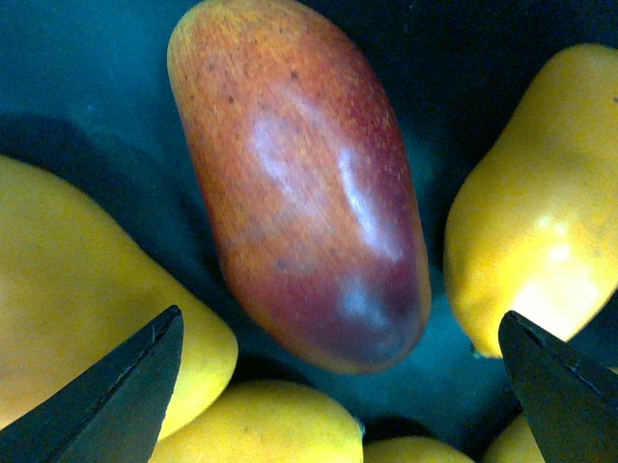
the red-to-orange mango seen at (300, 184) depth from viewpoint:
9.3 centimetres.
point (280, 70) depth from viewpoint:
8.9 centimetres.
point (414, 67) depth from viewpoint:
13.5 centimetres.
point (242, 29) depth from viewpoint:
9.0 centimetres.
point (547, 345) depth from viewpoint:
8.3 centimetres.
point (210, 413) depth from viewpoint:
12.6 centimetres.
